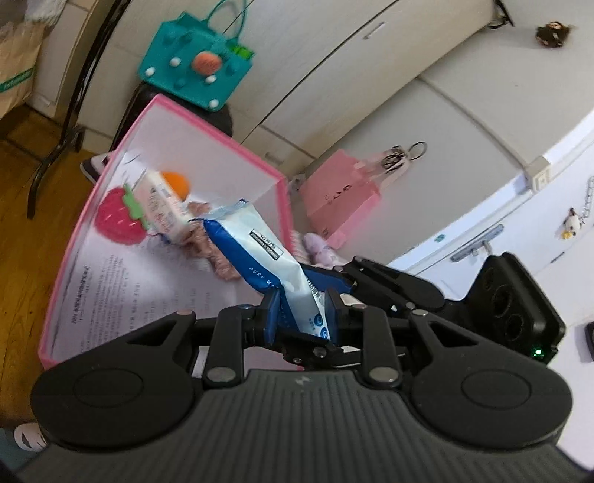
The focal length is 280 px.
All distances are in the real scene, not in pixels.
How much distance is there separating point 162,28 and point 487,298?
32.77 inches

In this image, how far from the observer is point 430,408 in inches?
1.75

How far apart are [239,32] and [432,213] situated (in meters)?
0.85

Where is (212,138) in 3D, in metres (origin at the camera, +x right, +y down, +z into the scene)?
(-0.106, -0.110, 0.309)

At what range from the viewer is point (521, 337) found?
132 mm

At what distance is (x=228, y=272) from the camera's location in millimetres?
333

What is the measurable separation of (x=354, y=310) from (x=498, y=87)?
1083 millimetres

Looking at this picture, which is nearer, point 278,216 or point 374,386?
point 374,386

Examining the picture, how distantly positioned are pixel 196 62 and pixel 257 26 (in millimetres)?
292

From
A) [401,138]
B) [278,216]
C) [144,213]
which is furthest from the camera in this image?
[401,138]

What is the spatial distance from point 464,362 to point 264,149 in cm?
120.9

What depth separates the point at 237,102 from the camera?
961 millimetres

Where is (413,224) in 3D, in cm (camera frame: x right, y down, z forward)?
(35.7, -1.7, 82.6)

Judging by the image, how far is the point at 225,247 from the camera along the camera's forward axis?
0.15m

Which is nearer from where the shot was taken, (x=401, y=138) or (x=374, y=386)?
(x=374, y=386)

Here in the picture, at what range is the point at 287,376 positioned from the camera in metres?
0.06

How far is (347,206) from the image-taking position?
3.100 ft

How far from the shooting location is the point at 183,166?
12.94 inches

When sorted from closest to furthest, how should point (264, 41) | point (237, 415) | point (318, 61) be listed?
point (237, 415)
point (264, 41)
point (318, 61)

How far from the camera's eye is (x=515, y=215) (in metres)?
0.73

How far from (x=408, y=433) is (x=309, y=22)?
1.03m

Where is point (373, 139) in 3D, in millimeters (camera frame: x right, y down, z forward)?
(310, -385, 1105)
